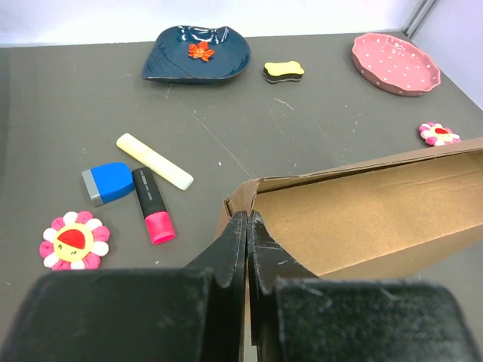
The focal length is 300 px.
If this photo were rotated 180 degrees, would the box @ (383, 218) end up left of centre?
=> Yes.
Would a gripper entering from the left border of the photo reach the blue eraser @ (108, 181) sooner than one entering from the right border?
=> Yes.
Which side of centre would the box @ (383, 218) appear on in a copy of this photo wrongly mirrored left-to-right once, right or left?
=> Left.
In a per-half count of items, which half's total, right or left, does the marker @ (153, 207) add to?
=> Left.
